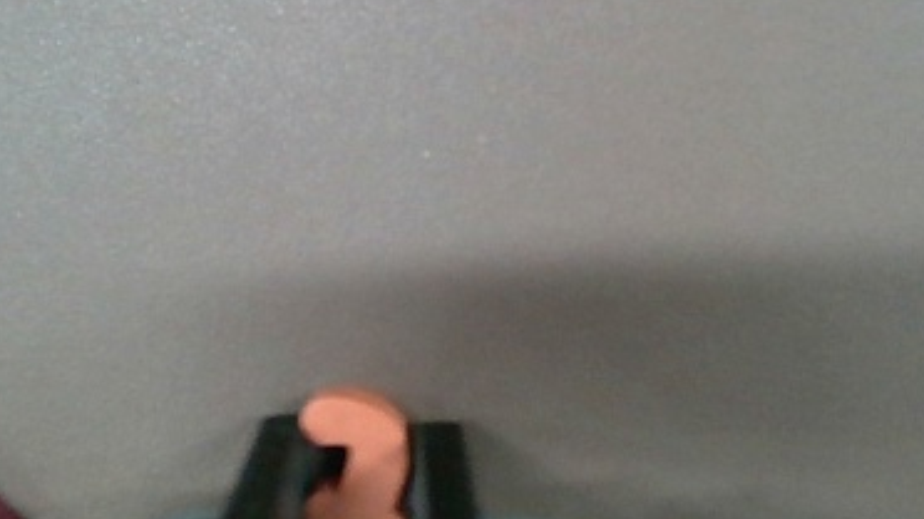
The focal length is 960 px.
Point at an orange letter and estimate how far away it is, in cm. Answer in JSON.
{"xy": [353, 485], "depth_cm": 14.6}
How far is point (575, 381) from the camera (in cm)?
15.8
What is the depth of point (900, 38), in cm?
15.8
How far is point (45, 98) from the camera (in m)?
0.162
